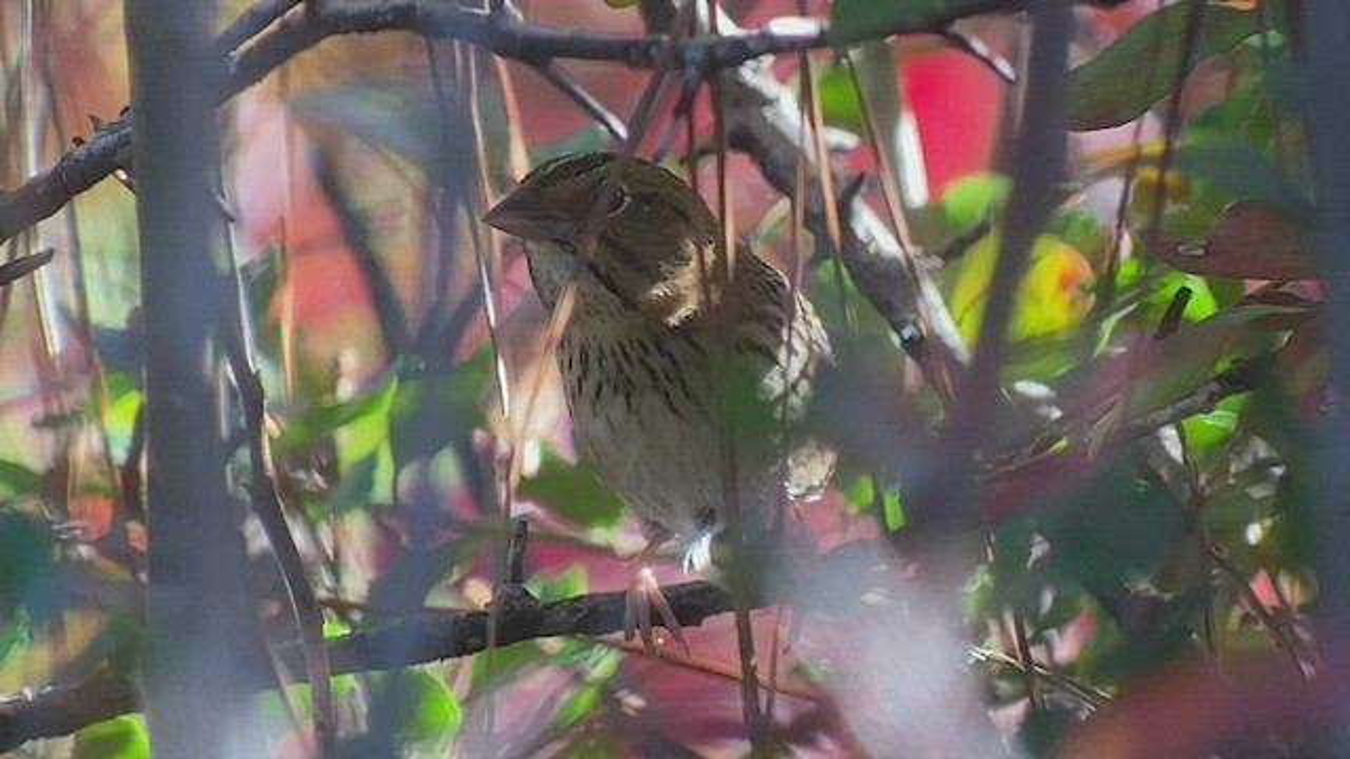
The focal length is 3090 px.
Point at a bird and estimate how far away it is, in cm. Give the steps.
Location: (669, 355)
Opposite edges: (585, 152), (745, 528)
Size in the image = √((745 − 585)² + (528 − 152)²) = 409 px
Physical size ≈ 9.1 cm
Depth = focal length × physical size ÷ size in the image = 3090 × 9.1 ÷ 409 = 68.8 cm
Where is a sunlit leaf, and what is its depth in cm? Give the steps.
Location: (1034, 294)
Opposite edges: (952, 292), (1089, 285)
Size in the image = √((1089 − 952)² + (292 − 285)²) = 137 px
Physical size ≈ 2.8 cm
Depth = focal length × physical size ÷ size in the image = 3090 × 2.8 ÷ 137 = 63.2 cm
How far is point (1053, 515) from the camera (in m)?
0.400
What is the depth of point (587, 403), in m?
0.712
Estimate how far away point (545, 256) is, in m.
0.696
